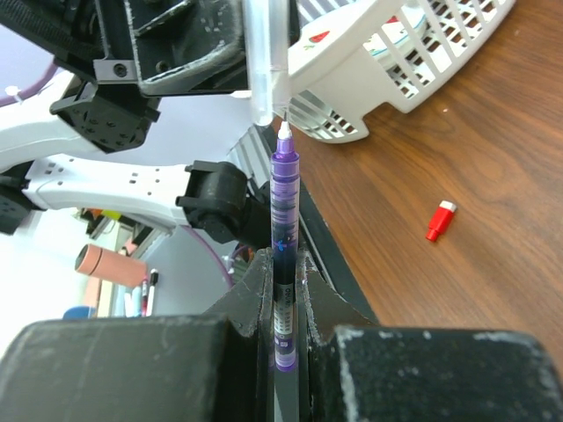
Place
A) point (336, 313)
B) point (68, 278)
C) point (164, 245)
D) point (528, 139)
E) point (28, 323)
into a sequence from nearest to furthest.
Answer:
point (336, 313), point (528, 139), point (164, 245), point (28, 323), point (68, 278)

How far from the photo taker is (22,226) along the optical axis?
2.44 m

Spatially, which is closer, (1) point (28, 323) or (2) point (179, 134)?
(2) point (179, 134)

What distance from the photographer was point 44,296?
7.556 ft

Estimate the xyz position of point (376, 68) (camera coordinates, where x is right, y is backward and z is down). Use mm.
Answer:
(91, -355, -153)

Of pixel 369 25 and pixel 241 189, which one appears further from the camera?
pixel 241 189

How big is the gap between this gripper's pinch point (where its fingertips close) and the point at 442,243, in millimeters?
232

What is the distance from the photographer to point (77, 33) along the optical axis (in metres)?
0.22

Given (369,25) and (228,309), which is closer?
(228,309)

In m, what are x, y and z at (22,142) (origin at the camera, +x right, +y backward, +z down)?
(-0.254, -0.326, -0.070)

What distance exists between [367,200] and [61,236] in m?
2.80

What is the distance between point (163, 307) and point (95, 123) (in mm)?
464

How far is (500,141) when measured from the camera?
32.8 centimetres

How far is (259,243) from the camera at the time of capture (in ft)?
1.54

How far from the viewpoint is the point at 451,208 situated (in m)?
0.33

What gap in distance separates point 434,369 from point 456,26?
497 millimetres

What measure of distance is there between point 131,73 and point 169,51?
23 mm

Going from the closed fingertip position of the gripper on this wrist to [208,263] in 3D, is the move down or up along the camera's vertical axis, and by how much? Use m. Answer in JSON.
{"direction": "down", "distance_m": 0.066}

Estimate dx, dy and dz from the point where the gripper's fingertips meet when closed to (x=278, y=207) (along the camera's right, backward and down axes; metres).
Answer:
(-0.002, 0.032, -0.021)

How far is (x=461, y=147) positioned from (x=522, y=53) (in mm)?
114

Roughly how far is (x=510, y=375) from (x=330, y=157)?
19.07 inches

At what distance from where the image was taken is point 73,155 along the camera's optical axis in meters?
0.42

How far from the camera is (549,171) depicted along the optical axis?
0.29 meters

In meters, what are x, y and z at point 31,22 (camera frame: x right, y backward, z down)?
(-0.160, -0.213, -0.121)

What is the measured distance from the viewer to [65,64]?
23.8 centimetres

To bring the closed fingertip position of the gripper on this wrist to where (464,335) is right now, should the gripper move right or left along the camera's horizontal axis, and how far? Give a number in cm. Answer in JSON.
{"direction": "right", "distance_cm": 1.8}

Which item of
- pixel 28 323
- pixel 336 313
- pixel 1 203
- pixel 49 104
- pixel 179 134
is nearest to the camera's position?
pixel 336 313
